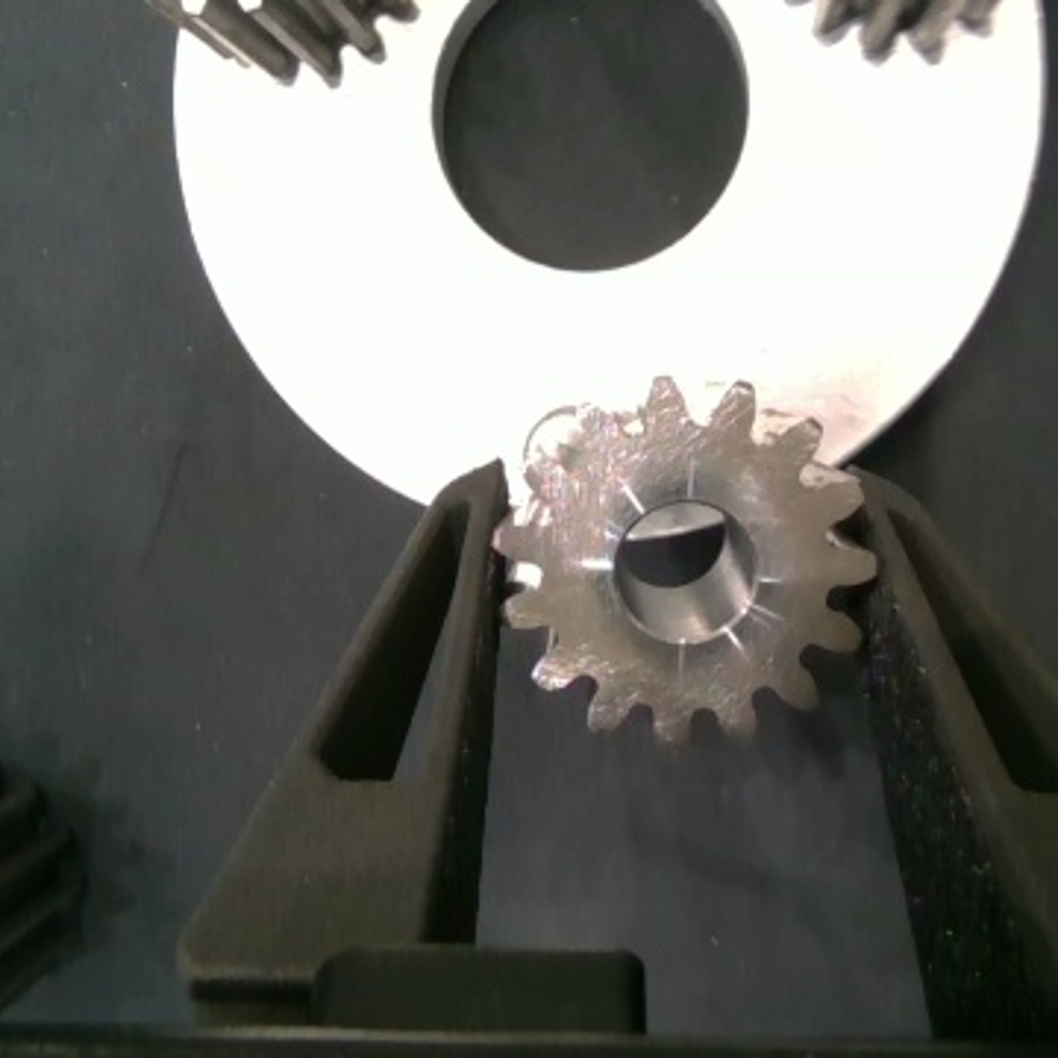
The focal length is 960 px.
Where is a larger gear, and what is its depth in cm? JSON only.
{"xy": [697, 642], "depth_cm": 10.3}
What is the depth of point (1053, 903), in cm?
6.7
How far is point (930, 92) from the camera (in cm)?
14.8
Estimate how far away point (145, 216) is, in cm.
16.7
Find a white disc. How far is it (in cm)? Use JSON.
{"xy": [424, 339], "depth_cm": 15.5}
